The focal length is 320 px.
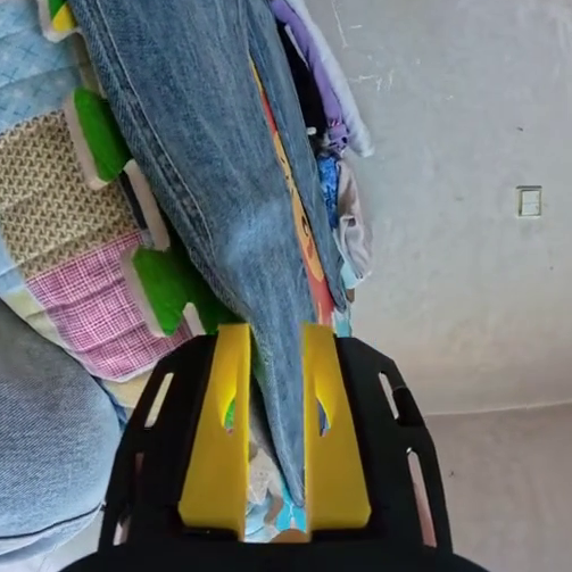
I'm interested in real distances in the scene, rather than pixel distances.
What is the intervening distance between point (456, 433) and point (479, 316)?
0.695 metres

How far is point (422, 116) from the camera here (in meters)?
1.062

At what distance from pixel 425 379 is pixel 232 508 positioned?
1.776 m

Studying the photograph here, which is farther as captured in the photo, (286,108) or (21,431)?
(286,108)

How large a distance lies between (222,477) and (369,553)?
3.5 centimetres

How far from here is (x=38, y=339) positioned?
7.65 inches

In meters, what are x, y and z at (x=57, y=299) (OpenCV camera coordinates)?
(-0.150, 0.005, 0.178)

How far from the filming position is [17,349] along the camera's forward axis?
0.174 meters

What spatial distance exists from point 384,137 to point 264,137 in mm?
948

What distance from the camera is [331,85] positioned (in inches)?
30.46

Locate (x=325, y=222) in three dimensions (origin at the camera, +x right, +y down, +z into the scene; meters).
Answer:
(0.096, -0.156, 0.770)

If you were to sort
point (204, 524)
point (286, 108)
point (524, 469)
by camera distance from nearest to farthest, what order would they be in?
point (204, 524), point (286, 108), point (524, 469)

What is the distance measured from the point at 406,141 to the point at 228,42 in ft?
3.322

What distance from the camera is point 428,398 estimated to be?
1644mm

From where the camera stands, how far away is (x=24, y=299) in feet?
0.575

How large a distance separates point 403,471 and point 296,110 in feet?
2.366

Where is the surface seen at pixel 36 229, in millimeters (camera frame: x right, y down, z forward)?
(-153, -40, 162)

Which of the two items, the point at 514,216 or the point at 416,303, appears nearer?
the point at 514,216

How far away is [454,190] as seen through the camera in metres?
1.157

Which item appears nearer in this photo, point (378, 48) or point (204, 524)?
point (204, 524)

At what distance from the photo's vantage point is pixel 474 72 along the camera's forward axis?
93.4 cm

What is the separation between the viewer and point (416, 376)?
159.0cm

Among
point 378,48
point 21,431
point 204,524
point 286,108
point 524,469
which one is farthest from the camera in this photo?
point 524,469
